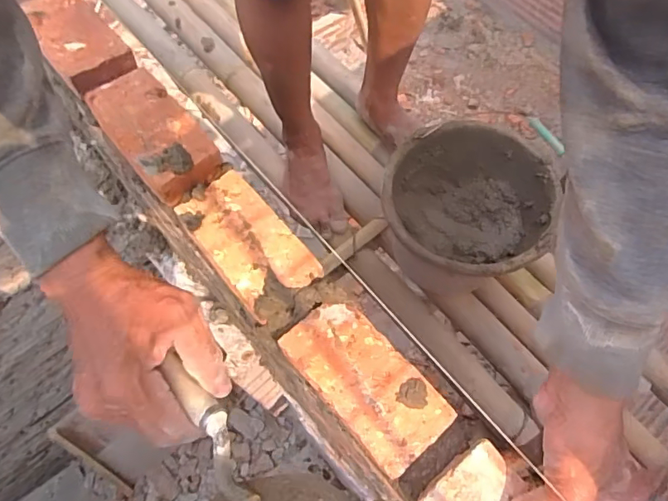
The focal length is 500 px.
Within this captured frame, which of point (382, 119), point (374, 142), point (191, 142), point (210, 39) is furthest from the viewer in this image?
point (210, 39)

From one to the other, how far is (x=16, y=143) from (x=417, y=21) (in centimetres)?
67.3

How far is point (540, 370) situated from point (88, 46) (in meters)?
0.819

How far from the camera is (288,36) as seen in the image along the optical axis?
718mm

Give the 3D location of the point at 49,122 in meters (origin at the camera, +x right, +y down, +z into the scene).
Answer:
(-0.189, -0.085, 0.339)

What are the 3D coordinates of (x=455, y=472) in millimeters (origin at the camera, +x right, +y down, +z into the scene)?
(100, 182, 405)

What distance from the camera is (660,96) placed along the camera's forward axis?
9.77 inches

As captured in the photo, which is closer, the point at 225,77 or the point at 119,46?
the point at 119,46

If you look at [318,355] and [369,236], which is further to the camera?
[369,236]

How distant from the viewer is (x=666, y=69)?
24.5 centimetres

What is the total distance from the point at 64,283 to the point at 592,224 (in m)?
0.333

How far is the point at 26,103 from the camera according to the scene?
1.074ft

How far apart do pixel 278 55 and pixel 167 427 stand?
0.579 m

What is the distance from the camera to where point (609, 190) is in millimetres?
284

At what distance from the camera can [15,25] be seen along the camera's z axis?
34.1 cm

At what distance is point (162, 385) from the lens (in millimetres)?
316

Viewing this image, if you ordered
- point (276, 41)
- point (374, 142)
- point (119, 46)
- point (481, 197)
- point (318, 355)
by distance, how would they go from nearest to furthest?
point (318, 355), point (119, 46), point (276, 41), point (481, 197), point (374, 142)

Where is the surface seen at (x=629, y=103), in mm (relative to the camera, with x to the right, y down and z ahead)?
(155, -77, 255)

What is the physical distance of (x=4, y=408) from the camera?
220.2 cm

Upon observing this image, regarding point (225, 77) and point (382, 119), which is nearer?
point (382, 119)

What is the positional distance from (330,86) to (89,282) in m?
0.923

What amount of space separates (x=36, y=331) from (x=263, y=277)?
1.757 metres

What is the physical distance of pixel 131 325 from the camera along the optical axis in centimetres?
31.4
